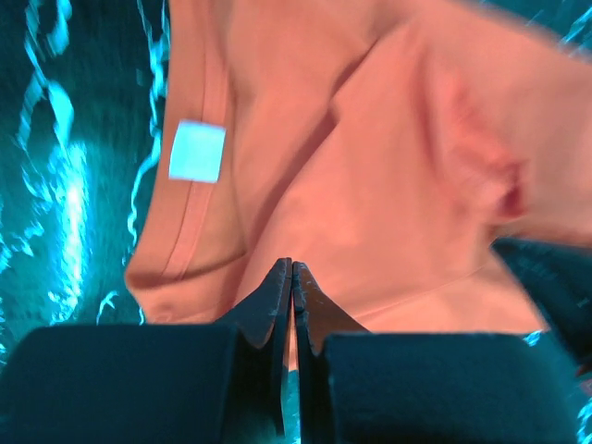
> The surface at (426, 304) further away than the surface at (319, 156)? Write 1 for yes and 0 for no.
1
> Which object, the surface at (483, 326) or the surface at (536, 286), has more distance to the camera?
the surface at (483, 326)
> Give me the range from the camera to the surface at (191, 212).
19.7 cm
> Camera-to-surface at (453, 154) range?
22.8 cm
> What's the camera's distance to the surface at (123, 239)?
19.4 cm
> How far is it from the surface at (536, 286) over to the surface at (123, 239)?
24.3 cm
